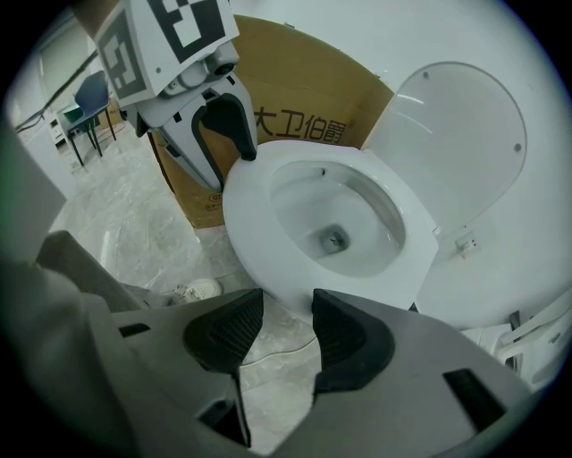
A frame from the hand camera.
<question>depth of the spot at (261,236)</question>
<answer>12.5 cm</answer>
<question>If I'm looking through this camera, how far away is the spot at (171,295)?</question>
<answer>37.9 cm</answer>
<question>is the camera less than 24 cm away from the spot at (215,160)
(yes/no)</question>
<answer>no</answer>
<question>What's the distance to the spot at (333,261) from the camera position?</question>
<answer>37.1 cm</answer>
<question>How far is the spot at (282,242) from me, looking through this camera?</question>
<answer>12.7 cm</answer>
